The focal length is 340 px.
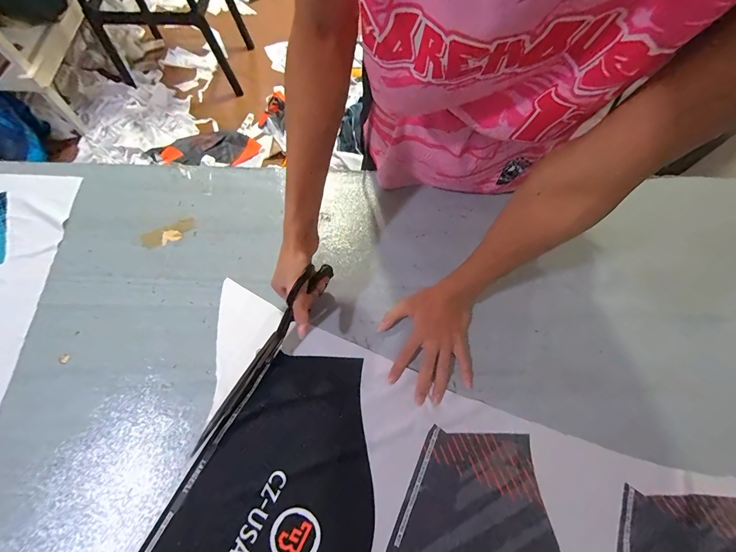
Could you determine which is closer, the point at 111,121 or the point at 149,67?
the point at 111,121

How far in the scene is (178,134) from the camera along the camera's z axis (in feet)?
4.98

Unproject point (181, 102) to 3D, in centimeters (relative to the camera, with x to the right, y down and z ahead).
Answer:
(-87.7, -81.4, 159.8)

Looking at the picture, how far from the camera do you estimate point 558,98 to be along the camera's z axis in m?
0.27

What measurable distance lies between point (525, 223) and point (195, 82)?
187.5 cm

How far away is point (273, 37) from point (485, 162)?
6.595 feet

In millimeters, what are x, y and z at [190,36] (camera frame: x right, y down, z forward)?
(-923, -1242, 1769)

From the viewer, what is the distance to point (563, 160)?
0.978ft

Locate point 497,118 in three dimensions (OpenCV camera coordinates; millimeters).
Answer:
(128, -155, 342)

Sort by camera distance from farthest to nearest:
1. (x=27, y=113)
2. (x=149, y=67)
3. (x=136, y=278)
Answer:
(x=149, y=67) > (x=27, y=113) > (x=136, y=278)

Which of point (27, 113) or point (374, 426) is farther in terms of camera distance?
point (27, 113)

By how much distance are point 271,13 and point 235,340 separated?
2.11 m

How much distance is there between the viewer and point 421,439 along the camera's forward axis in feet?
1.53

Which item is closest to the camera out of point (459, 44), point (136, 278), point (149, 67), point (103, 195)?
point (459, 44)

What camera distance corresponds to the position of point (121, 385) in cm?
47.3

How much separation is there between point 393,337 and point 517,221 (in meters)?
0.24

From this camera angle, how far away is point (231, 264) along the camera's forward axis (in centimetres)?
56.0

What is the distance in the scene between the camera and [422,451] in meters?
0.46

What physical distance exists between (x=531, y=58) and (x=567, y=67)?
4.0 cm

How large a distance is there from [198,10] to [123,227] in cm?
130.0

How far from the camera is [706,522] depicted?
44.5 centimetres

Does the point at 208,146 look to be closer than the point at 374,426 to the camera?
No

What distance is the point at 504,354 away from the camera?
1.742ft
